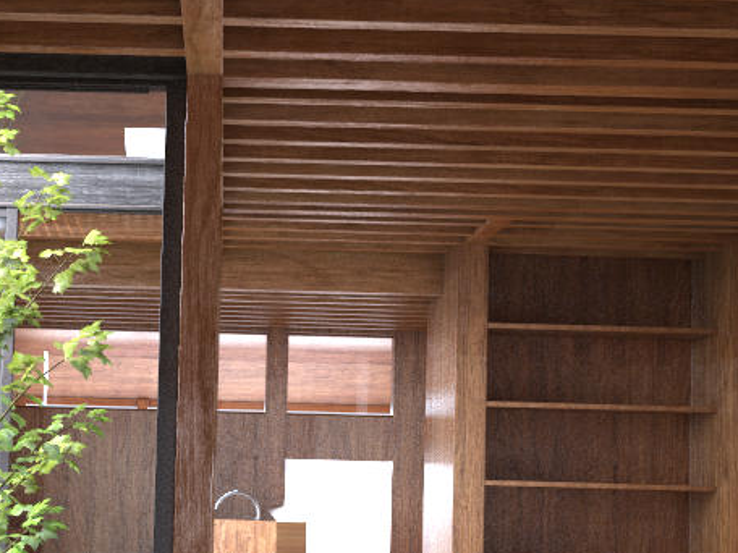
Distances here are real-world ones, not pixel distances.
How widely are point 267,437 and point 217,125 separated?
18.0ft

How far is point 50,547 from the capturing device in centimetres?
910

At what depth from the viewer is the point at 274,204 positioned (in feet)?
20.2

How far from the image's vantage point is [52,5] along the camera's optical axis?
11.5 feet

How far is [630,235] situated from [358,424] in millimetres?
3105

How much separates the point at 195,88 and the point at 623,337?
3.85 metres

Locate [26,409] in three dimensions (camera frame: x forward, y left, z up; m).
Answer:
(9.19, 2.24, -0.87)

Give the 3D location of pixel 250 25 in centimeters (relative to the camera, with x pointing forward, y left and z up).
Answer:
(359, 30, 62)

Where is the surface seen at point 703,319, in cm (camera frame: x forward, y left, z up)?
(735, -165, -22)

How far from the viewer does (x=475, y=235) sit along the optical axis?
22.2 ft

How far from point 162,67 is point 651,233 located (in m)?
3.37

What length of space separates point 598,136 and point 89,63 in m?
1.81

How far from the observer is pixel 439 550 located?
7.24 meters

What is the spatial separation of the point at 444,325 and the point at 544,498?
1010 mm

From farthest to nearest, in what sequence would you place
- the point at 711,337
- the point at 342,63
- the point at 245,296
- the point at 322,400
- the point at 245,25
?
the point at 322,400
the point at 245,296
the point at 711,337
the point at 342,63
the point at 245,25

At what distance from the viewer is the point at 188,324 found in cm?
396

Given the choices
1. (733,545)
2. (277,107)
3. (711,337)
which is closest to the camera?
(277,107)

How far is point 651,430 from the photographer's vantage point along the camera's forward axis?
7426mm

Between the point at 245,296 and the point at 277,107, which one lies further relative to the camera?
the point at 245,296

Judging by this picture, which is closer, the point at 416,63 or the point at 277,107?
the point at 416,63

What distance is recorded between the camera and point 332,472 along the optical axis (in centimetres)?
1154

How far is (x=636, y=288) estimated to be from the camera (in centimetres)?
752

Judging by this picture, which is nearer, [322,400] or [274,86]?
[274,86]
